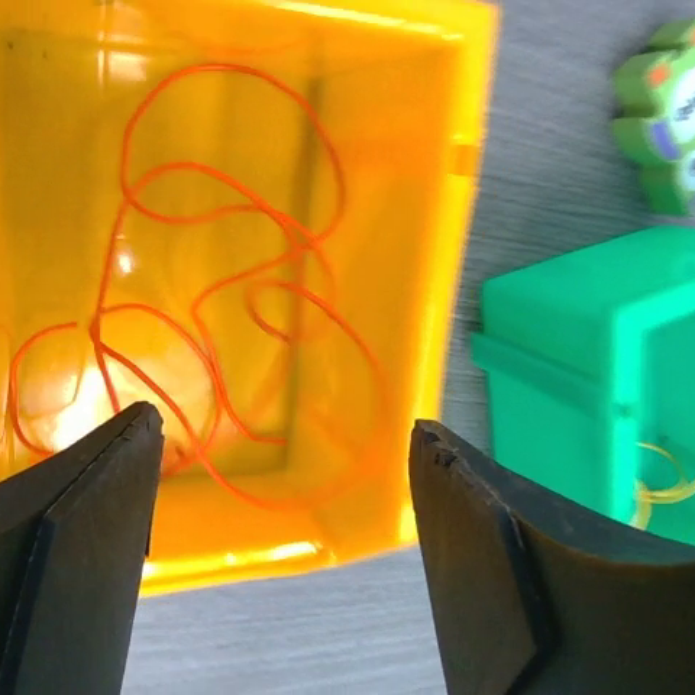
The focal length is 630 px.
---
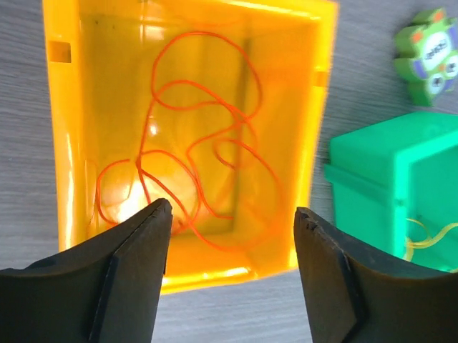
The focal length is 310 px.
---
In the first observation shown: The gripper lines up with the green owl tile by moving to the right.
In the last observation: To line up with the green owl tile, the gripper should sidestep right.
